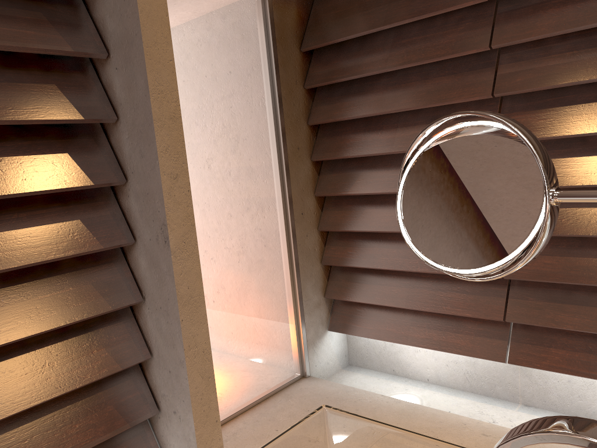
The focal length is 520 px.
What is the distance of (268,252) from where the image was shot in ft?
8.45

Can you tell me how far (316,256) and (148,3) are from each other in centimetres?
166

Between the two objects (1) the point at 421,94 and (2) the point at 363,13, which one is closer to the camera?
(1) the point at 421,94

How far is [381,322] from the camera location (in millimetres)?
2684

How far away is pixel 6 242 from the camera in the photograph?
1.37 m

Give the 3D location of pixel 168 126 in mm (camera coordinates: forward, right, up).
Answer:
(1505, -378, 283)

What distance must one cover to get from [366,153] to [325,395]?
1.20 m

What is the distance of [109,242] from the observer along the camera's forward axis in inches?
61.3

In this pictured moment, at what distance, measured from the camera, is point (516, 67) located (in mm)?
2064

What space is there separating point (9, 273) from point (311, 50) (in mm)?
1913

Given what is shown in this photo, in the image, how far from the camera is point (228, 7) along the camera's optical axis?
237cm

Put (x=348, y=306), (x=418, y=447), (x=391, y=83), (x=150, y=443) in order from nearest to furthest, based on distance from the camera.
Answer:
(x=418, y=447)
(x=150, y=443)
(x=391, y=83)
(x=348, y=306)

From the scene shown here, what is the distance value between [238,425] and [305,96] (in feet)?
5.45

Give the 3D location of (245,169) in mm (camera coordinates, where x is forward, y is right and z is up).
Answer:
(2452, -253, 259)

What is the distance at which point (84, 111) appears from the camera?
4.94ft

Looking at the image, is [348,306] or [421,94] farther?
[348,306]

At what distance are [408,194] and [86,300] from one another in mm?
1216

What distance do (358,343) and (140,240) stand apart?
5.66ft

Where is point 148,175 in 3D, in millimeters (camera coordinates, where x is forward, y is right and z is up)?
(1526, -443, 144)

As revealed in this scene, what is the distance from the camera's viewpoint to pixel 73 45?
1.48 meters

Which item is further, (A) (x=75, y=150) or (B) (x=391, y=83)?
(B) (x=391, y=83)

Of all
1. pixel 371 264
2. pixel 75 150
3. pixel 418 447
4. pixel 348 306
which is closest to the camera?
pixel 418 447

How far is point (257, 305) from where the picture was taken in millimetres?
2520
